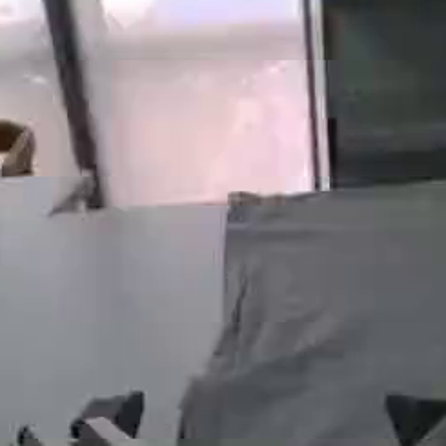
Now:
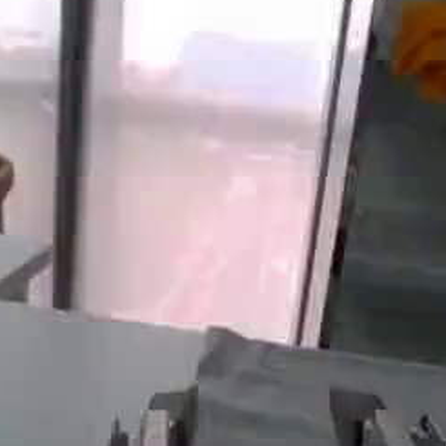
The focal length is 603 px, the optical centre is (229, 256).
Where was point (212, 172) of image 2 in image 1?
[209, 95]
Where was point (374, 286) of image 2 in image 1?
[373, 156]
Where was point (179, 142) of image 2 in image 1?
[173, 75]
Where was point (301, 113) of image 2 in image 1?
[279, 24]
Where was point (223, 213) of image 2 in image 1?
[228, 131]
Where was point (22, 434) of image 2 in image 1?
[114, 276]
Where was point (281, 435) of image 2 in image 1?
[294, 243]
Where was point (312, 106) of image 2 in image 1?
[288, 10]
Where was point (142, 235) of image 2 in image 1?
[160, 169]
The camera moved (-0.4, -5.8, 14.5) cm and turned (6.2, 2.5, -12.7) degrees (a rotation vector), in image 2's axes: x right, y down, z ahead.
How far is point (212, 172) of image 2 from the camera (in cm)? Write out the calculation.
In image 1: (209, 95)
Lens distortion: small
Corrected for the turn = (209, 95) rotated by (-6.2, -2.5, 12.7) degrees = (212, 159)
Disparity in y = 159 - 172 = -13 px
Pixels from centre = 159 - 256 = -97 px
Depth = (focal length × move down - pixels from centre × move ahead) / disparity = (603 × (-5.8) - (-97) × 14.5) / (-13) = (-3497.4 - (-1406.5)) / (-13) = -2090.9 / (-13) = 160.8 cm
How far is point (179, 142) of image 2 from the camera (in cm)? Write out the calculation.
In image 1: (173, 75)
Lens distortion: small
Corrected for the turn = (173, 75) rotated by (-6.2, -2.5, 12.7) degrees = (182, 133)
Disparity in y = 133 - 142 = -9 px, too small to triangulate
Depth by eye ≈ 161.9 cm
